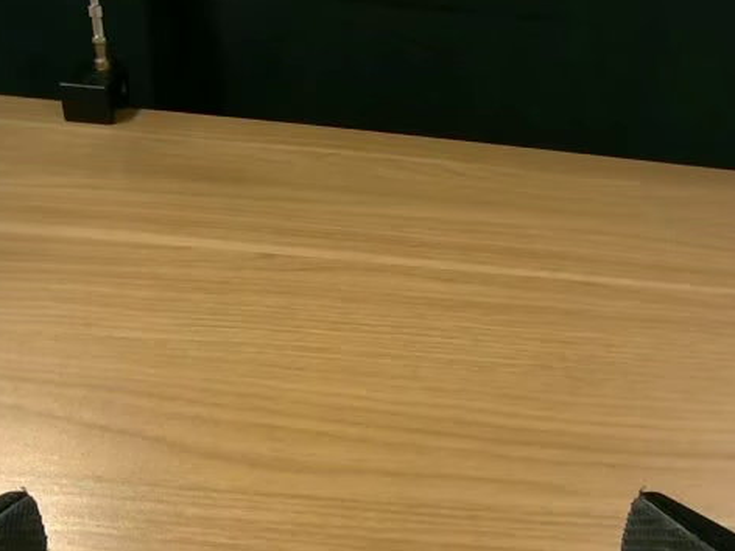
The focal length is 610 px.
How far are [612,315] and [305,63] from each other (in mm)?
457

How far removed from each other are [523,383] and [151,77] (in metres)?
0.580

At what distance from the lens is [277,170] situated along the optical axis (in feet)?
1.684

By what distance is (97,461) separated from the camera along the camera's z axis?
255mm

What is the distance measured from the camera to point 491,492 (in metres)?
0.271

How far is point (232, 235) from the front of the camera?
422 millimetres

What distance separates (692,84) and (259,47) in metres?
0.486

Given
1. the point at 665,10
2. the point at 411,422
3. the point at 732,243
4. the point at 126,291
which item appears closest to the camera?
the point at 411,422

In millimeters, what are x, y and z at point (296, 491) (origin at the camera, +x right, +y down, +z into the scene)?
(-31, 94, 257)

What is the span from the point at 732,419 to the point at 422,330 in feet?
0.571

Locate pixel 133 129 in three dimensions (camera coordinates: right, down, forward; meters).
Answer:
(-0.214, -0.133, 0.547)

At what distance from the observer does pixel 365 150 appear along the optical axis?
22.56 inches

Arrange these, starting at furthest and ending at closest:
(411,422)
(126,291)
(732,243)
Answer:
1. (732,243)
2. (126,291)
3. (411,422)

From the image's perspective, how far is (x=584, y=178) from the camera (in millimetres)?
583

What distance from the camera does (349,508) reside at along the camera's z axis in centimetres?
25.4

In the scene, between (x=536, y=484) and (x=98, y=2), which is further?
(x=98, y=2)

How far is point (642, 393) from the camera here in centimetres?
34.3

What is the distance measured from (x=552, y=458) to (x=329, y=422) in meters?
0.109

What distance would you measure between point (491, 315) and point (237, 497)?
0.201 m

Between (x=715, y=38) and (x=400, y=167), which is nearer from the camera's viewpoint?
(x=400, y=167)

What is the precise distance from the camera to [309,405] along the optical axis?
300 mm

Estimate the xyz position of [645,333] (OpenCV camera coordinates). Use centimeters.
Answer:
(17.5, 3.7, 38.9)

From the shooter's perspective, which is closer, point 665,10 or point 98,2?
point 98,2
